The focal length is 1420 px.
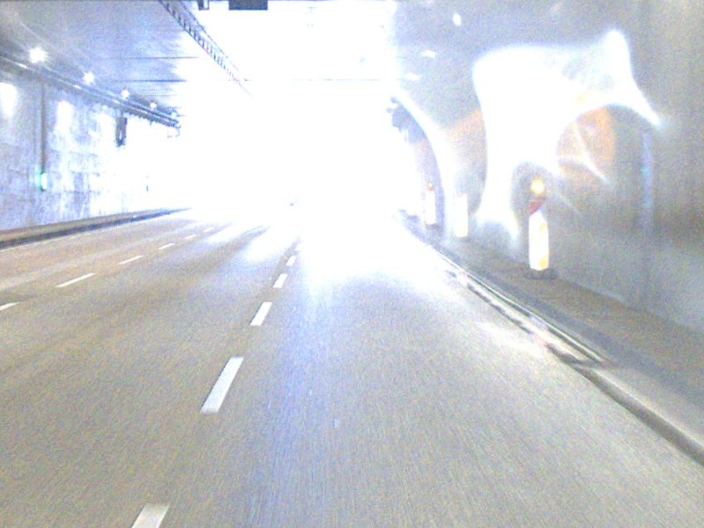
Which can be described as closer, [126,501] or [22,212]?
[126,501]

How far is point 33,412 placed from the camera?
9.56 metres

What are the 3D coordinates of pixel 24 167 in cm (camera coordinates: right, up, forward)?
(-943, 263, 4099)

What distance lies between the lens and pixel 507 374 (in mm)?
11792

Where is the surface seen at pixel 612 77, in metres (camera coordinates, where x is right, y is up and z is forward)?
(3.39, 2.32, 18.38)

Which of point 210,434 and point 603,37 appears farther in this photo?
point 603,37

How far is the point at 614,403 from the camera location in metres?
10.5

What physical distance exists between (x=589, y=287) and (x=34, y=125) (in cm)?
2646

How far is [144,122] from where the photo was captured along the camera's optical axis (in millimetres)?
66852

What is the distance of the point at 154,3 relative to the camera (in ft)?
97.2

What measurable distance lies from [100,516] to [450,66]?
33.8 metres

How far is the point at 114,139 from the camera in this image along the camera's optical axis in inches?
2290

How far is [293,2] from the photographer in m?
29.4

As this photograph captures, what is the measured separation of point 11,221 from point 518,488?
33.9m

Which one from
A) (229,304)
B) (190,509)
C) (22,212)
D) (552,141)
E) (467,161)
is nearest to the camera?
(190,509)

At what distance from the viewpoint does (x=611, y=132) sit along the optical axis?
1850cm

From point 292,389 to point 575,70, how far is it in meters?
11.6

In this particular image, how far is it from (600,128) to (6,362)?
390 inches

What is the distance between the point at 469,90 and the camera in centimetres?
3773

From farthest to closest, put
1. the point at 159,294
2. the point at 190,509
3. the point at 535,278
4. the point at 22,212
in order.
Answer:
1. the point at 22,212
2. the point at 535,278
3. the point at 159,294
4. the point at 190,509

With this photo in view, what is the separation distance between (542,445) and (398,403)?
1812 millimetres

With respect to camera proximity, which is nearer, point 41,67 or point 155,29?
point 155,29

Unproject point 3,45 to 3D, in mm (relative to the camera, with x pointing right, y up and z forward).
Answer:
(-9408, 5640, 38308)
